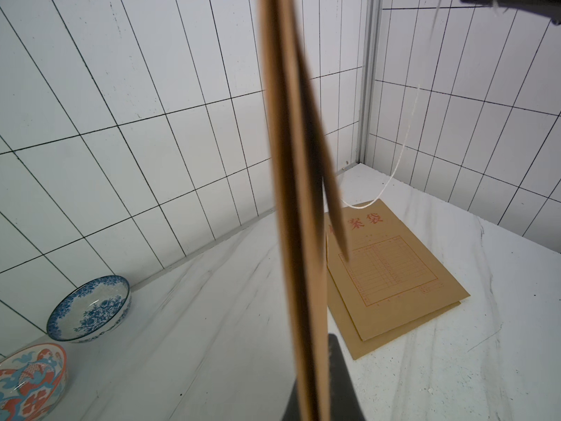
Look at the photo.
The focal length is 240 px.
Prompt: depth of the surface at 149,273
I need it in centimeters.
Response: Its depth is about 59.0 centimeters.

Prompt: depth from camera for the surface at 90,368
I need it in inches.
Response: Roughly 16.8 inches.

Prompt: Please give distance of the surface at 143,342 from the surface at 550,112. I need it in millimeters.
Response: I'd say 893 millimeters.

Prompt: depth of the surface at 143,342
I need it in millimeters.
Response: About 446 millimeters from the camera.

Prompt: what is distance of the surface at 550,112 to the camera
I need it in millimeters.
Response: The camera is 416 millimeters from the surface at 550,112.

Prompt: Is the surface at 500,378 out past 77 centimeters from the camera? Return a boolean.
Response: false

